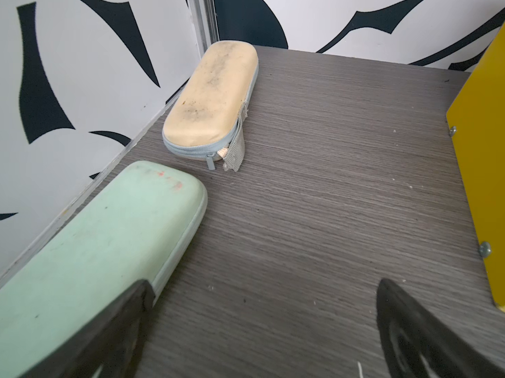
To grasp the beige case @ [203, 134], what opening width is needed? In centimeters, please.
roughly 7.1 centimeters
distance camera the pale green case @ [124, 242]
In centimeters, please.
roughly 14.2 centimeters
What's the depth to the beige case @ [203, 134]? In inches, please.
roughly 8.2 inches
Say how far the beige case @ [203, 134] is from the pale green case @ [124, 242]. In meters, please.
roughly 0.101 meters
